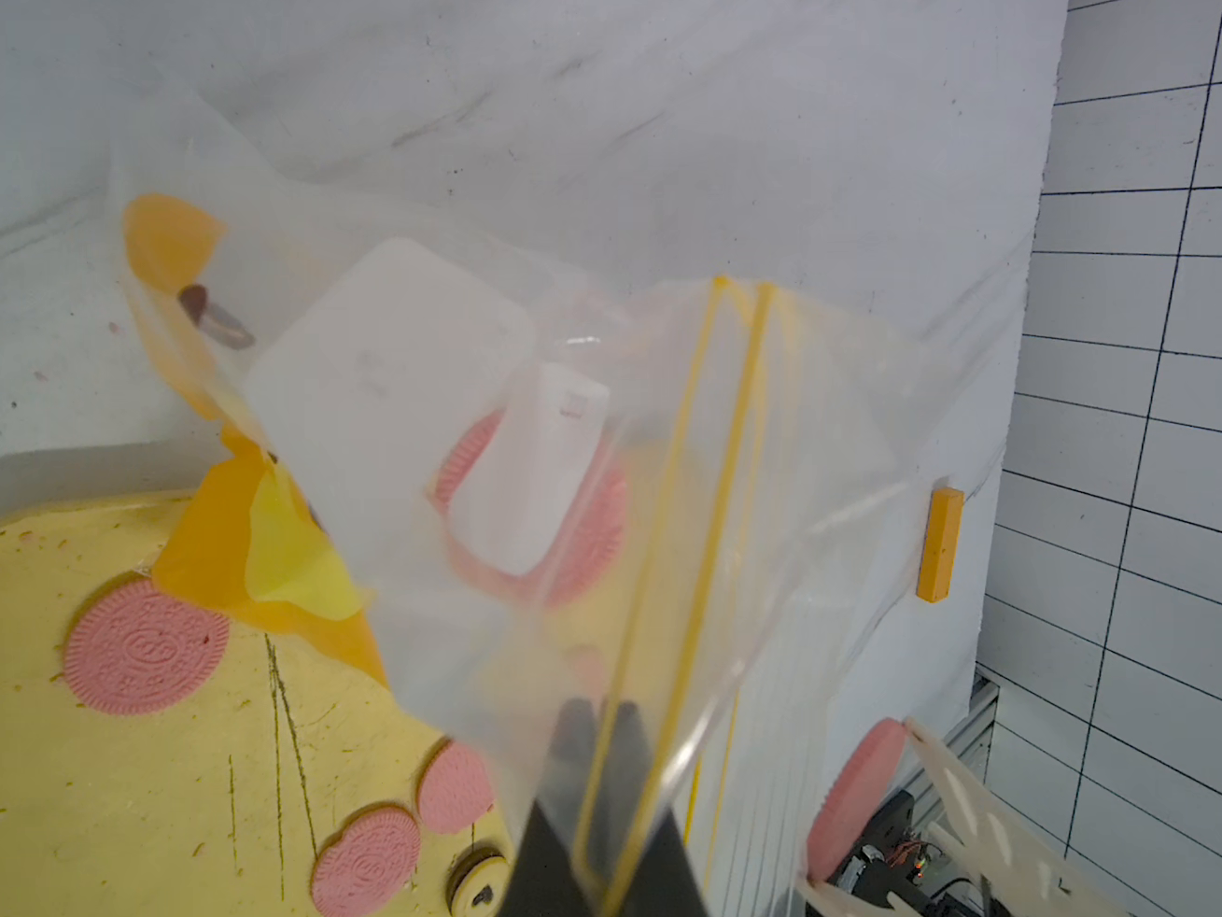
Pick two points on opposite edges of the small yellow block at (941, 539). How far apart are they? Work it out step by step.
True size: about 9.5 cm
Edges: (931, 602), (950, 488)
Apparent size = sqrt((950 - 931)^2 + (602 - 488)^2) = 116 px
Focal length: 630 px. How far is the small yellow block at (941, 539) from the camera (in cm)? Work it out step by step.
Depth = focal length * true size / apparent size = 630 * 9.5 / 116 = 51.6 cm
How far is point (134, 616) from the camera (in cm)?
19.7
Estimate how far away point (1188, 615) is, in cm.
56.5
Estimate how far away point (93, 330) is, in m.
0.185
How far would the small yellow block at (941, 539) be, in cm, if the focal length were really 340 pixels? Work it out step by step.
Depth = focal length * true size / apparent size = 340 * 9.5 / 116 = 27.8 cm
